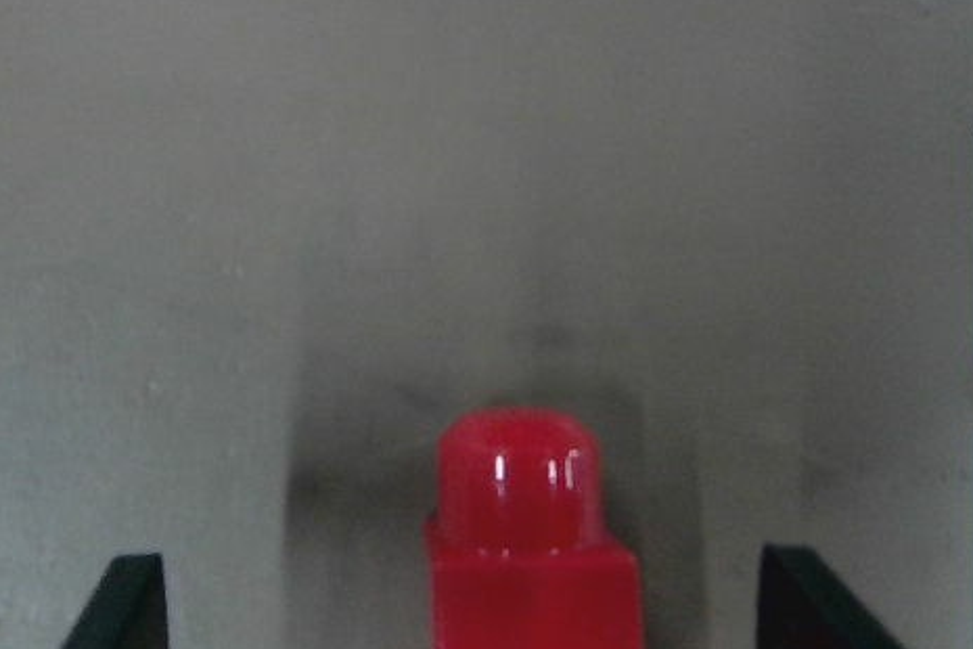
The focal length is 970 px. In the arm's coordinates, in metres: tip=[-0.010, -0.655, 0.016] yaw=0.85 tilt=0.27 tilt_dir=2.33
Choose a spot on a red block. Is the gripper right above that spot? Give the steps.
Red block: pixel (536, 593)
Spot straight below the gripper: (456, 572)
Gap right in the picture ≈ 0.011 m
Gap up in the picture ≈ -0.001 m
Picture right, in the arm's axes = (cos(yaw), sin(yaw)) = (cos(0.85), sin(0.85)) = (0.660, 0.751)
Picture up, in the arm's axes = (-sin(yaw), cos(yaw)) = (-0.751, 0.660)
Move = gap right × picture right + gap up × picture up = 0.011 × (0.660, 0.751) + (-0.001) × (-0.751, 0.660) = (0.008, 0.008) m
New position = tip + move = (-0.010, -0.655) + (0.008, 0.008) = (-0.002, -0.647) m
Length of the move = √(0.008² + 0.008²) = 0.011 m
Lined up (within 0.02 m)? 0.011 < 0.02, so yes
